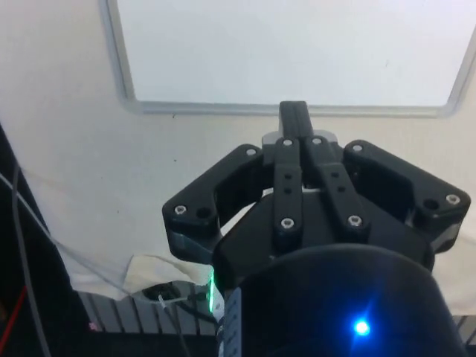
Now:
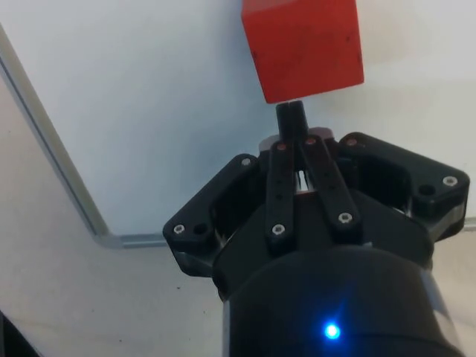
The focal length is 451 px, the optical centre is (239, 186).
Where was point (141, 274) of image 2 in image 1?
[149, 144]
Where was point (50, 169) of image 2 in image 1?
[103, 36]
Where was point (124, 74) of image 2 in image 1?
out of view
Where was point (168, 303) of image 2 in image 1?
[165, 174]
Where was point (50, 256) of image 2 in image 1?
[81, 120]
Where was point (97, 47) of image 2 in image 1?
out of view
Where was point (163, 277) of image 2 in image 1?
[166, 148]
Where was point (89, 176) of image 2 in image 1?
[131, 45]
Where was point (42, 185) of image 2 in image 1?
[92, 50]
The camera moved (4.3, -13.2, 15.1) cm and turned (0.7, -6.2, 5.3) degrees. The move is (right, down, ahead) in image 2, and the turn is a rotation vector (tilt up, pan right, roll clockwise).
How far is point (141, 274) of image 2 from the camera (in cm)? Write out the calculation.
Same point in image 1: (149, 144)
Lens distortion: small
Corrected for the turn = (149, 144) rotated by (-0.7, 6.2, -5.3) degrees = (196, 156)
Parallax in y = 156 - 274 = -118 px
Pixels from centre = 156 - 186 = -30 px
Depth = (focal length * move down - pixels from centre * move ahead) / parallax = (451 * (-13.2) - (-30) * 15.1) / (-118) = (-5953.2 - (-453)) / (-118) = -5500.2 / (-118) = 46.6 cm
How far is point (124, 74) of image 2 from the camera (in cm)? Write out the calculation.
Same point in image 1: out of view, so can't triangulate
Estimated depth: about 29.6 cm
